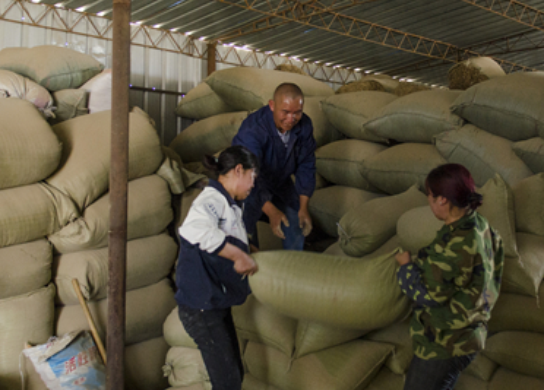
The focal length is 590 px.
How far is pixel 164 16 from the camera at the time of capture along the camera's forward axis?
10.1m

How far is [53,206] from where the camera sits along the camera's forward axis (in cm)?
307

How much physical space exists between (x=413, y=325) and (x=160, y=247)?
71.2 inches

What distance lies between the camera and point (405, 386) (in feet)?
7.18

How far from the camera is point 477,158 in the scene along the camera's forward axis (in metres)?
3.29

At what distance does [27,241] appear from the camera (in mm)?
3008

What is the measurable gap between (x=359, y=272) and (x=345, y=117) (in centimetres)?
179

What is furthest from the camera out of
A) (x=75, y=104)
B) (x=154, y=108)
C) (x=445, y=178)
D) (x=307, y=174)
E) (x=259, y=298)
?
(x=154, y=108)

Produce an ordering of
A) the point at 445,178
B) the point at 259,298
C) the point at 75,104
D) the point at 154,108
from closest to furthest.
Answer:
the point at 445,178
the point at 259,298
the point at 75,104
the point at 154,108

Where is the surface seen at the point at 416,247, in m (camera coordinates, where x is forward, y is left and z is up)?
(2.85, -0.69, -0.25)

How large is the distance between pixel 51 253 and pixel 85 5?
7189 millimetres

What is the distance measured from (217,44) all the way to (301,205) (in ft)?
30.5

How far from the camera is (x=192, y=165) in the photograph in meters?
4.33

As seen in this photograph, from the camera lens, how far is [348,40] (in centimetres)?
1274

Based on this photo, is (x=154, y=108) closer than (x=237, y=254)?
No

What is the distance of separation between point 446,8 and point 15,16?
7.75 m

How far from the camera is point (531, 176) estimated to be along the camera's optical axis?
9.93ft

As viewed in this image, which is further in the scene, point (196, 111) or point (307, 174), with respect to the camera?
point (196, 111)

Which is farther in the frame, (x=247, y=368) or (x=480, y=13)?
(x=480, y=13)

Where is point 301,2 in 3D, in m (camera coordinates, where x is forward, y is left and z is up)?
(10.01, -0.52, 3.35)

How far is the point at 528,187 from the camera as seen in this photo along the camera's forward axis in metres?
2.88

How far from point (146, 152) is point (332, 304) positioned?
164 cm

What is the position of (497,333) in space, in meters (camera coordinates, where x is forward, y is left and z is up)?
(2.73, -1.03, -0.63)
